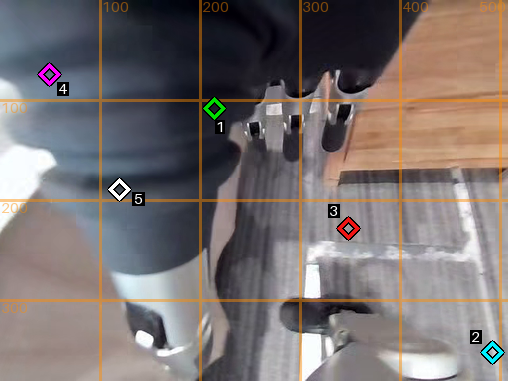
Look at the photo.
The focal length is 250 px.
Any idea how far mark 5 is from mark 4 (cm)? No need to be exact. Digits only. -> 3
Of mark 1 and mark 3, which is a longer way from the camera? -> mark 3
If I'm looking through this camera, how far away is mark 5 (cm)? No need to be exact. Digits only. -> 7
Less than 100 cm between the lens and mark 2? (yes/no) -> Yes
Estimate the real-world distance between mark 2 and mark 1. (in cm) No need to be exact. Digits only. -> 74
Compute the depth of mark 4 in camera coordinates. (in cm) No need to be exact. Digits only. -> 5
